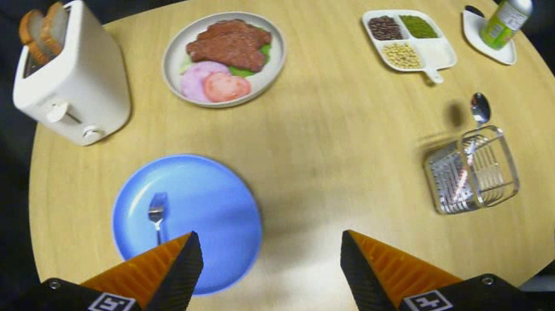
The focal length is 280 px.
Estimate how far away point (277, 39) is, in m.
0.43
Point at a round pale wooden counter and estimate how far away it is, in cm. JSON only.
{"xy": [334, 124], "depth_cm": 37.4}
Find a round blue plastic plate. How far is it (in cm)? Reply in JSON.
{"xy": [214, 205], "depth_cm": 32.3}
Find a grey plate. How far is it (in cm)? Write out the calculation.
Position in the image: (261, 81)
Edge pixels: (161, 69), (286, 50)
Apparent size = √((286 - 161)² + (69 - 50)²) = 126 px
Physical size ≈ 20.1 cm
Depth = focal length × physical size / apparent size = 280 × 20.1 / 126 = 44.7 cm
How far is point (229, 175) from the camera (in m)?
0.33
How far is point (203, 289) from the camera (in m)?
0.27
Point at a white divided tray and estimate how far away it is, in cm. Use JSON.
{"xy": [409, 41], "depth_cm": 42.5}
